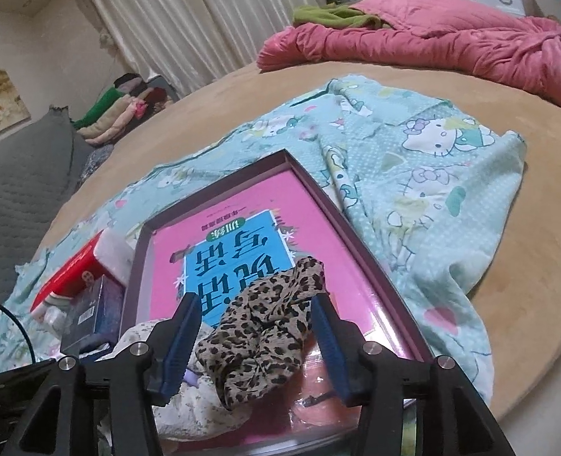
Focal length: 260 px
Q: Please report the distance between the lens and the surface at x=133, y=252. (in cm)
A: approximately 30.2 cm
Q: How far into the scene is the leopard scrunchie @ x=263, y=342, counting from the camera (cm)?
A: approximately 13.5 cm
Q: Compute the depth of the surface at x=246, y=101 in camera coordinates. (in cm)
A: approximately 71.6 cm
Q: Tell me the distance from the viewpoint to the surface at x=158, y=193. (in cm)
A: approximately 48.5 cm
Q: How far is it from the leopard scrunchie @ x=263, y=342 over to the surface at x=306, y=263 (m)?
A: approximately 0.056 m
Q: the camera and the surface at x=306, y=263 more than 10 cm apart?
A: yep
